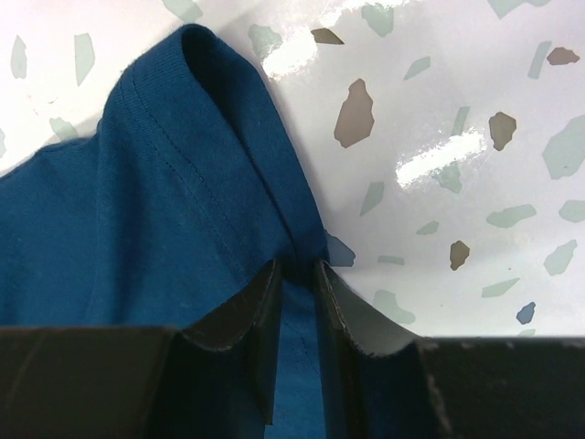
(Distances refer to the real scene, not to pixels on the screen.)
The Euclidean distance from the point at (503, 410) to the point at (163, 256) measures 149 millimeters.
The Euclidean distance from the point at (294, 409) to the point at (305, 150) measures 139 millimeters.
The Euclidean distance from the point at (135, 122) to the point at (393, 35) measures 91 millimeters.
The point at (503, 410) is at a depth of 29 millimeters.
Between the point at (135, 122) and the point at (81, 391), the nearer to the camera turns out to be the point at (81, 391).
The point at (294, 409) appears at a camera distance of 191 millimeters.
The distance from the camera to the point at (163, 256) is 157 millimeters.
